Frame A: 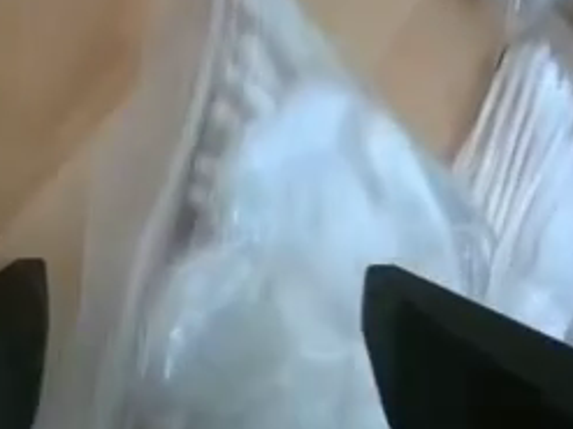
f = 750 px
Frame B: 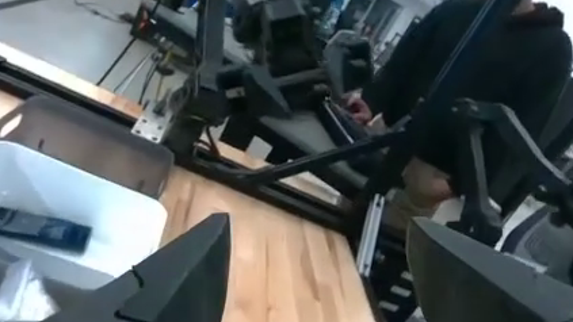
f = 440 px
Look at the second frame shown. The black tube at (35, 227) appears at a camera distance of 18 inches.
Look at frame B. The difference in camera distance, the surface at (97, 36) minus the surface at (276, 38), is 112 inches.
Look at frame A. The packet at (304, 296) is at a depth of 5 inches.
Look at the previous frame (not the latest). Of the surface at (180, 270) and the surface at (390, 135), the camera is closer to the surface at (180, 270).
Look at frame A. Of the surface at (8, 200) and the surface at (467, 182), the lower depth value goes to the surface at (8, 200).
